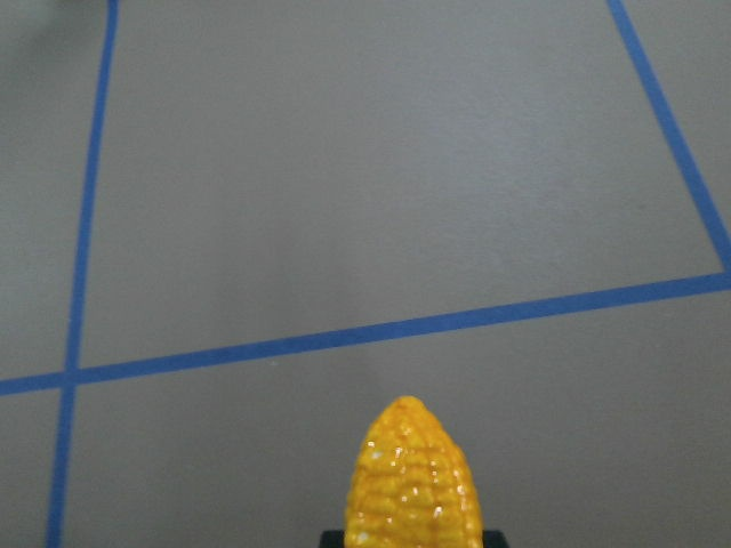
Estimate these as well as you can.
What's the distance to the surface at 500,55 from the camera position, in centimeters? roughly 37 centimeters
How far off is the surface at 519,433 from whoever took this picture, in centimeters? roughly 27 centimeters
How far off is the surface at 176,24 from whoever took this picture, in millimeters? roughly 437 millimeters
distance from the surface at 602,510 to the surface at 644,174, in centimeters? roughly 19 centimeters
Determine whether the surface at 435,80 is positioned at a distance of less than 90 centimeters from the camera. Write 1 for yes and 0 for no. 1
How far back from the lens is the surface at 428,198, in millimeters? roughly 332 millimeters
